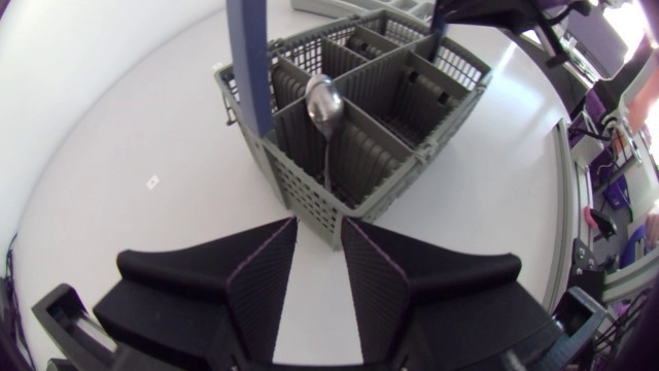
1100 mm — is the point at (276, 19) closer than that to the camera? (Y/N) Y.
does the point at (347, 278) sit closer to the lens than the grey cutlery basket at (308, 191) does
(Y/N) N.
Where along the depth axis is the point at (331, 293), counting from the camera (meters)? 0.188 m.
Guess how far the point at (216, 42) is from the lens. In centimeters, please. 40.7 cm.
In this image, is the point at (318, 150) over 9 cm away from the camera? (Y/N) Y.
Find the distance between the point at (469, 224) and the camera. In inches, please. 8.5 in.
